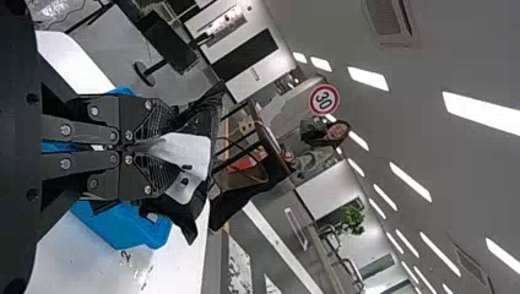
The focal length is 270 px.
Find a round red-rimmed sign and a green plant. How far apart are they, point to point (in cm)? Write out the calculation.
Round red-rimmed sign: at (324, 102), depth ≈ 397.4 cm
Green plant: at (355, 217), depth ≈ 743.9 cm
Difference in the image plane ≈ 313.5 cm
Depth difference = 743.9 - 397.4 = 346.5 cm
Total distance = √(difference in the image plane² + depth difference²) = √(313.5² + 346.5²) = 467.3 cm
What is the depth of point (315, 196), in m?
7.587
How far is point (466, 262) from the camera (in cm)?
447.4
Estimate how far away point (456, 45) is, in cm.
230.8
